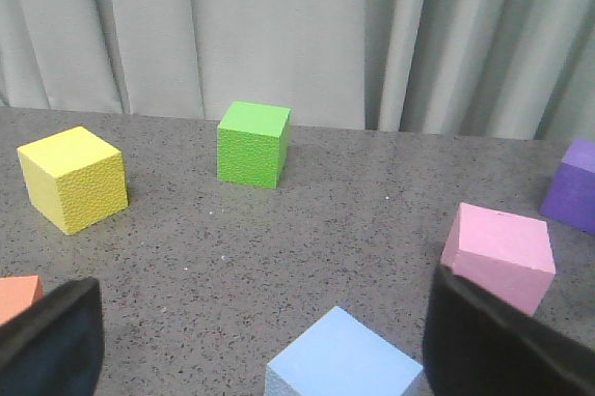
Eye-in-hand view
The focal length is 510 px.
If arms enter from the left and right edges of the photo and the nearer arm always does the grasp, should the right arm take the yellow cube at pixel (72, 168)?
no
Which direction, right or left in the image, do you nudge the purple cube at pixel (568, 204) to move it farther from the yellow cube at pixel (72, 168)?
right
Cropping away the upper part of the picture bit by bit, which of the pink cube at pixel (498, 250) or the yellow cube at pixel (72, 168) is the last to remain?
the pink cube
